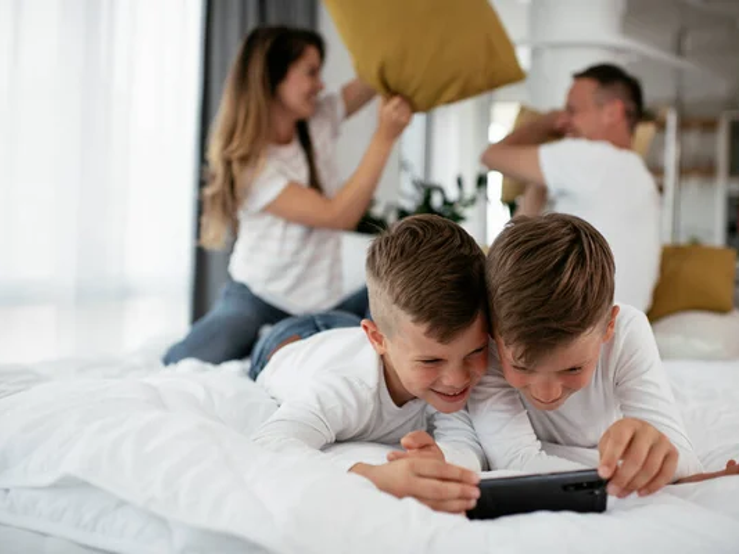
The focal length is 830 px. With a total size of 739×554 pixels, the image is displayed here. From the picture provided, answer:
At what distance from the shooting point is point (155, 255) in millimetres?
3080

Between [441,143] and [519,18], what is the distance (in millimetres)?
957

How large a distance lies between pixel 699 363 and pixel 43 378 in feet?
5.46

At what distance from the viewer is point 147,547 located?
2.63 ft

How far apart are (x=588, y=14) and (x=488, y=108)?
2.98 feet

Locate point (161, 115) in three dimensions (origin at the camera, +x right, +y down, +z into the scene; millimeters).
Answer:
(-758, -589, 3024)

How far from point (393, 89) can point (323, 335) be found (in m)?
0.83

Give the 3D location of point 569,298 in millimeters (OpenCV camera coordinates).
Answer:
(240, 26, 985)

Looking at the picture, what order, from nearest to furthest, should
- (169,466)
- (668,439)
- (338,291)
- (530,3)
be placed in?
(169,466) < (668,439) < (338,291) < (530,3)

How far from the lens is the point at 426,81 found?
2.04 m

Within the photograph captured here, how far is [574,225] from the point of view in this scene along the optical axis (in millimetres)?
1039

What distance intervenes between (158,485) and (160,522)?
0.04 m

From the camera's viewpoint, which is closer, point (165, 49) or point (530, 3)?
point (165, 49)

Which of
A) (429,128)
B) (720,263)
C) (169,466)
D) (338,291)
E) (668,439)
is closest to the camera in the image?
(169,466)

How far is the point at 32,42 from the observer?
248 centimetres

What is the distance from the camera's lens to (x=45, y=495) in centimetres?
91

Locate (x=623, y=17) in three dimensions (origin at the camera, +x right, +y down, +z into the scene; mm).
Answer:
(1282, -1313, 4142)

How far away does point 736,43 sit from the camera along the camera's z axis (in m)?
4.86

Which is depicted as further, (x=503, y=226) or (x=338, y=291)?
(x=338, y=291)

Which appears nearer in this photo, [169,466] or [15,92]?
[169,466]

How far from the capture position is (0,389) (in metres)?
1.32

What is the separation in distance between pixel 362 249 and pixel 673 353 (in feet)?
3.46

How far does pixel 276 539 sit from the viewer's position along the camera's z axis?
74 centimetres
